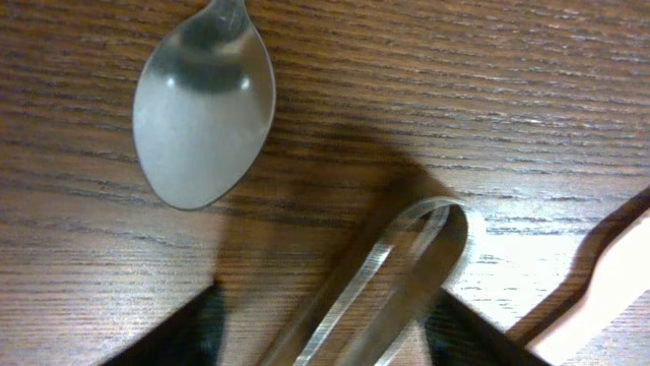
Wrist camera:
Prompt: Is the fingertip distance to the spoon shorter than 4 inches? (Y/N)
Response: Y

